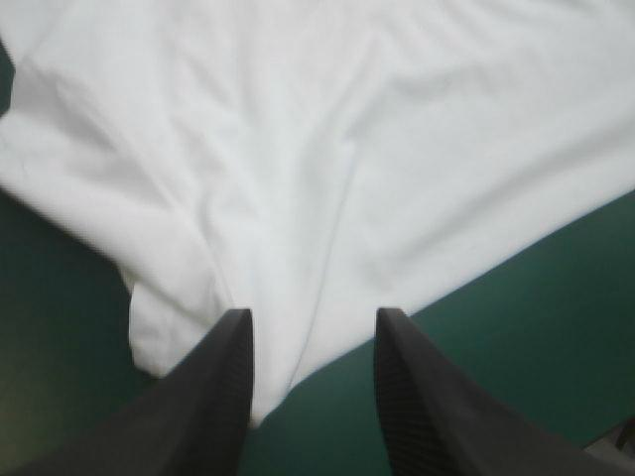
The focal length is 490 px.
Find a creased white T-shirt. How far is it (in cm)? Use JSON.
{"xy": [312, 164], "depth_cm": 31.4}
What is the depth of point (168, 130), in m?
0.294
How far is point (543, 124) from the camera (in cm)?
35.7
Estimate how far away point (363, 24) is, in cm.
33.4
